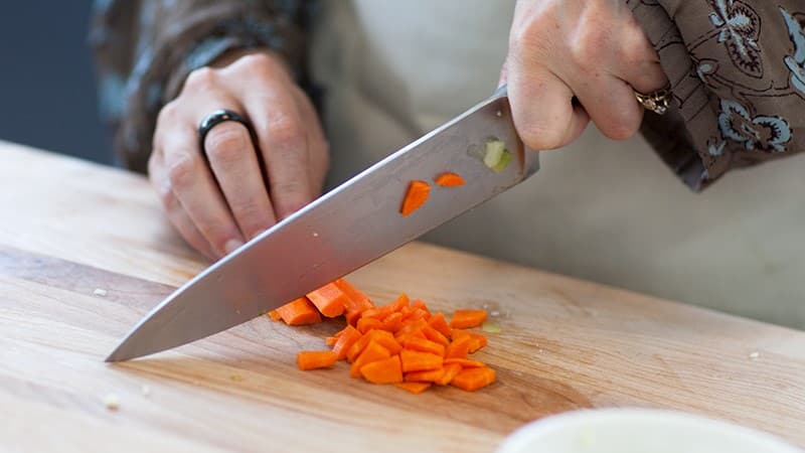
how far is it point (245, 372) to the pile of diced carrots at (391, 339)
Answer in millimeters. Somewhere around 61 mm.
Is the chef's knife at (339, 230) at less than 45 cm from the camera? No.
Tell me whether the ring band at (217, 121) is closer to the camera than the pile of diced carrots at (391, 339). No.
